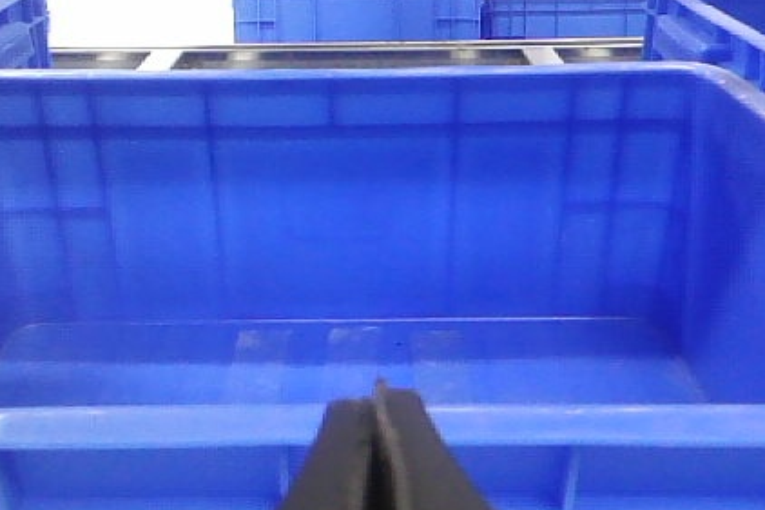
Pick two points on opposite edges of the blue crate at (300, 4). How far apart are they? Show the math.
Real span ≈ 40.0 cm
Opposite edges: (235, 7), (479, 5)
Span in the image = √((479 − 235)² + (7 − 5)²) = 244 px
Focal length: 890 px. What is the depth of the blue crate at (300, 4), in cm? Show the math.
Depth = focal length × real span / span in the image = 890 × 40.0 / 244 = 145.9 cm
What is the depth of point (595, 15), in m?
1.72
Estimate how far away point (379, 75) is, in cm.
48.4
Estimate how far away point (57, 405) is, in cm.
47.6
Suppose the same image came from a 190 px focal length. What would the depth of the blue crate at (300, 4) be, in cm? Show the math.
Depth = focal length × real span / span in the image = 190 × 40.0 / 244 = 31.1 cm
